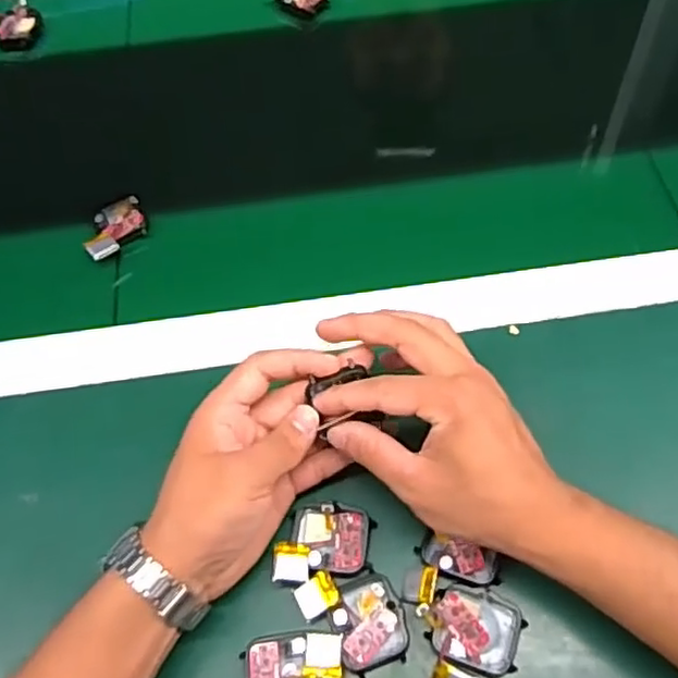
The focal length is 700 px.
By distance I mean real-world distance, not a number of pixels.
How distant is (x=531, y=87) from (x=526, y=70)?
0.090ft

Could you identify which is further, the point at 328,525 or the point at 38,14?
the point at 38,14

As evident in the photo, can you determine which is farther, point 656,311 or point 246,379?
point 656,311

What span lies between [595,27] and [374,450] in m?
0.879

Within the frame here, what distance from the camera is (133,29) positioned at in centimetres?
63.6

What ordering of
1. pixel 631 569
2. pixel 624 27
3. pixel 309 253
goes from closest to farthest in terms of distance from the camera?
pixel 631 569 → pixel 309 253 → pixel 624 27

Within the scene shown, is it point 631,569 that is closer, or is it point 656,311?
point 631,569

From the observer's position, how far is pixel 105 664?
1.074 feet

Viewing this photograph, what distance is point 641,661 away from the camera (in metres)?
0.352

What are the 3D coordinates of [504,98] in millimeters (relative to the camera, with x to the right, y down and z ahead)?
(262, -380, 1080)

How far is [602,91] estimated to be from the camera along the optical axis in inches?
40.12

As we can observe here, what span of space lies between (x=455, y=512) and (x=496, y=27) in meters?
0.906

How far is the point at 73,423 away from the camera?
1.439 ft

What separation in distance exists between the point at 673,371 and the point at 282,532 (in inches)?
10.42

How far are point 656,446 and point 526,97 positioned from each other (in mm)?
795

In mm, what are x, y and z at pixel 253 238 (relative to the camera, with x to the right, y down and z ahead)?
(-71, -84, 587)

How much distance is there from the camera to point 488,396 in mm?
342

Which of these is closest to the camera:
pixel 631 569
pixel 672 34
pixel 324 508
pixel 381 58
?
pixel 631 569

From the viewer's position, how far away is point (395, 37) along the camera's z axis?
1053 millimetres

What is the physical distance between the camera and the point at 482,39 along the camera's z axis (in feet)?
3.419

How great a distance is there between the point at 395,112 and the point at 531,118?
8.48 inches

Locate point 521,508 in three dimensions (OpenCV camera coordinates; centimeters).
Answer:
(8.7, 8.0, 32.8)

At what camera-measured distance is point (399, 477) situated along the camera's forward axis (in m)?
0.341
